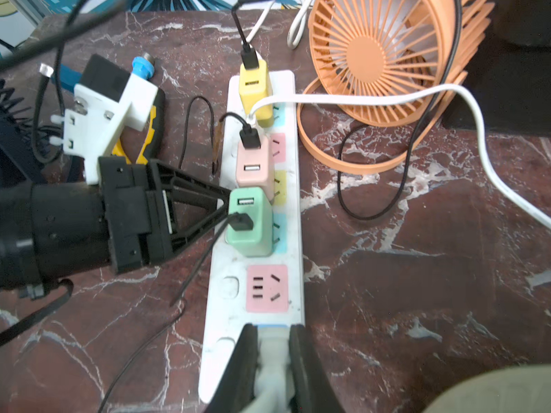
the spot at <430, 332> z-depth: 191mm
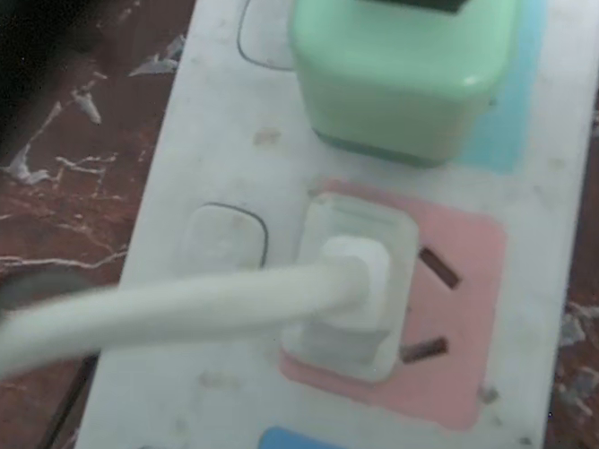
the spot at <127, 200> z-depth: 147mm
